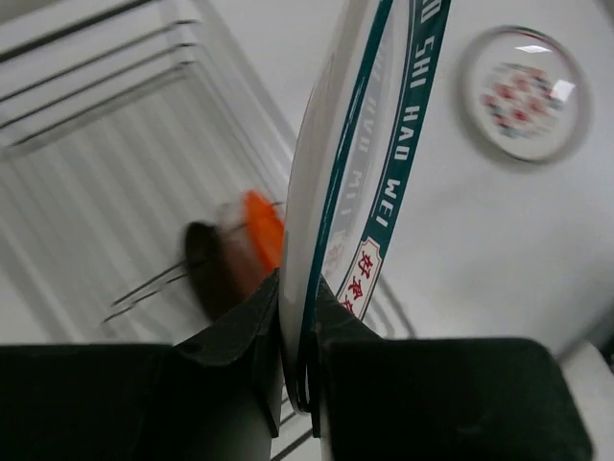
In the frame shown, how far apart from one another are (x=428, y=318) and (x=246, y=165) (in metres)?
0.294

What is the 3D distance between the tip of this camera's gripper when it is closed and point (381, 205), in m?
0.108

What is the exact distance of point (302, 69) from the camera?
47.5cm

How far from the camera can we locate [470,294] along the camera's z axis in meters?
0.488

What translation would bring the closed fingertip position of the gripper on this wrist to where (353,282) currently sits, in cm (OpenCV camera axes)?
(3.1, 1.1, 6.7)

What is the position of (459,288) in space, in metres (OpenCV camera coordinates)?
(0.193, 0.068, 0.485)

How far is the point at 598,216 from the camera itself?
546 mm

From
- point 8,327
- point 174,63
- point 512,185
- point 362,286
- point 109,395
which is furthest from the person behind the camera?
point 512,185

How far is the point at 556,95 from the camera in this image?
546 mm

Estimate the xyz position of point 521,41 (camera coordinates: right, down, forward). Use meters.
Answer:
(0.304, -0.279, 0.534)

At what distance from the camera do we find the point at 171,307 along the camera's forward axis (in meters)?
0.410

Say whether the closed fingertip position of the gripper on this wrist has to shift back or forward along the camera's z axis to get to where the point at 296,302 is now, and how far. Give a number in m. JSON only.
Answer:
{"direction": "back", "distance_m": 0.053}

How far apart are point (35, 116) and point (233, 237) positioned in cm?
28.0

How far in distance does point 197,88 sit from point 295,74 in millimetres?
122

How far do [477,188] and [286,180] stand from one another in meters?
0.261

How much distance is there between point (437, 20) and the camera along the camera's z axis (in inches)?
7.46

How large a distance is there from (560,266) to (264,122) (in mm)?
451

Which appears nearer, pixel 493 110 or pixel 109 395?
pixel 109 395

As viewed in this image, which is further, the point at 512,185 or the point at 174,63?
the point at 512,185

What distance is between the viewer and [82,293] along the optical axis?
1.293 ft

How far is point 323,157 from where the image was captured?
0.090 m

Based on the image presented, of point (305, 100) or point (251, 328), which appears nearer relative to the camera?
point (251, 328)

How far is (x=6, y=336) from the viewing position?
0.376 metres

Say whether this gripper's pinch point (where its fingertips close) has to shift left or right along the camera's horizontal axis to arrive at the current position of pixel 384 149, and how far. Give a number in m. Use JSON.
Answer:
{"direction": "right", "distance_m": 0.050}

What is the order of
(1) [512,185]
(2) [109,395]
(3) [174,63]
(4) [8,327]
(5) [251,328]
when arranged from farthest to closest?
(1) [512,185] > (3) [174,63] > (4) [8,327] > (5) [251,328] > (2) [109,395]

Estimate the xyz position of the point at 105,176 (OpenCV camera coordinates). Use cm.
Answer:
(-22.6, -6.6, 41.1)

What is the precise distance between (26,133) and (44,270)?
14.8 centimetres
